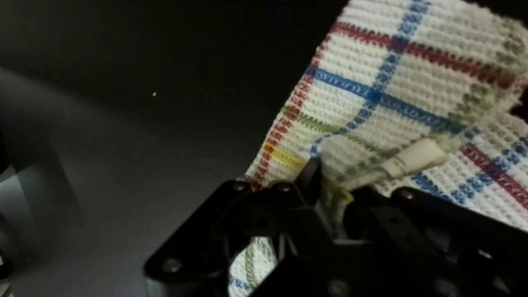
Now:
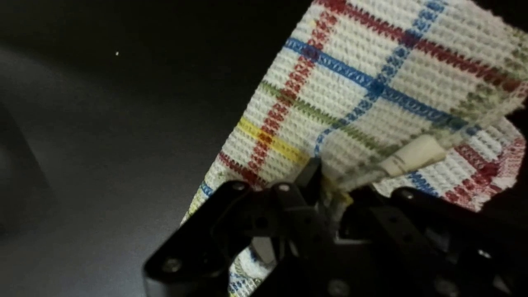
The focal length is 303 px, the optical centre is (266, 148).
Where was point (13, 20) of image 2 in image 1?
[60, 61]
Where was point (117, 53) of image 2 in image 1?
[154, 93]
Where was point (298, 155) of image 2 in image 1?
moved
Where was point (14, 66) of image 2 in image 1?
[59, 103]
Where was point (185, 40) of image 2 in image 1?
[220, 81]
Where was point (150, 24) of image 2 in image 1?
[186, 65]
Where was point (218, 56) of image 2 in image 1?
[254, 97]
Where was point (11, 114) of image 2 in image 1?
[54, 149]
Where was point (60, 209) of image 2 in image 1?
[97, 243]
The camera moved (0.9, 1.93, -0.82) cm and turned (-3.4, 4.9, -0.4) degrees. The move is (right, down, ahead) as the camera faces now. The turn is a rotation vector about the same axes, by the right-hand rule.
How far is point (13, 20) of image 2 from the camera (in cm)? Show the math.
Match in image 1: (60, 61)
Lens distortion: small
Without the rotation = (60, 61) rotated by (3.4, -4.9, 0.4) degrees = (16, 33)
Shift in y = 33 - 20 = 13 px
Pixels from centre = 33 - 148 = -115 px
Depth = (focal length * move down - pixels from centre * move ahead) / shift = (303 * 1.93 - (-115) * (-0.82)) / 13 = (584.79 - 94.3) / 13 = 490.49 / 13 = 37.7 cm
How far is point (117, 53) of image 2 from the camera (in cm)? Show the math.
Match in image 1: (154, 93)
Lens distortion: small
Without the rotation = (154, 93) rotated by (3.4, -4.9, 0.4) degrees = (122, 71)
Shift in y = 71 - 53 = 18 px
Pixels from centre = 71 - 148 = -77 px
Depth = (focal length * move down - pixels from centre * move ahead) / shift = (303 * 1.93 - (-77) * (-0.82)) / 18 = (584.79 - 63.14) / 18 = 521.65 / 18 = 29.0 cm
